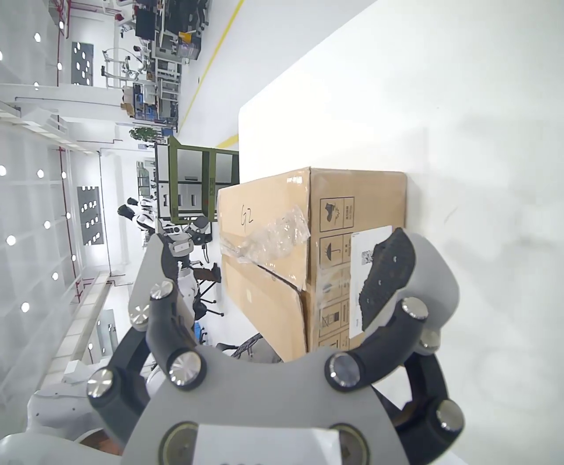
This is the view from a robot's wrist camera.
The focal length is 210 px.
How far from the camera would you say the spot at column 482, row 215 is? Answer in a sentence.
From the look of it, the spot at column 482, row 215 is 7.9 inches from the camera.

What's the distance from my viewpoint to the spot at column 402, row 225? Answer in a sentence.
The distance between the camera and the spot at column 402, row 225 comes out to 10.7 inches.

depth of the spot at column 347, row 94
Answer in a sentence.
The spot at column 347, row 94 is at a depth of 12.9 inches.

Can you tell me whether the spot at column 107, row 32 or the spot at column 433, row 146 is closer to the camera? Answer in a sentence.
Of the two, the spot at column 107, row 32 and the spot at column 433, row 146, the one nearest the camera is the spot at column 433, row 146.

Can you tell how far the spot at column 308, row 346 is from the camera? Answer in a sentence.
The range from the camera to the spot at column 308, row 346 is 8.9 inches.

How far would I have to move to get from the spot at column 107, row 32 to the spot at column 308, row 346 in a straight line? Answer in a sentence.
The distance from the spot at column 107, row 32 to the spot at column 308, row 346 is 308.1 inches.

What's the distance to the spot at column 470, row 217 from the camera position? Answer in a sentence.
The z-distance from the camera to the spot at column 470, row 217 is 8.2 inches.

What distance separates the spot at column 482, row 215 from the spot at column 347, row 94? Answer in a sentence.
Between the spot at column 482, row 215 and the spot at column 347, row 94, the distance is 10.1 inches.

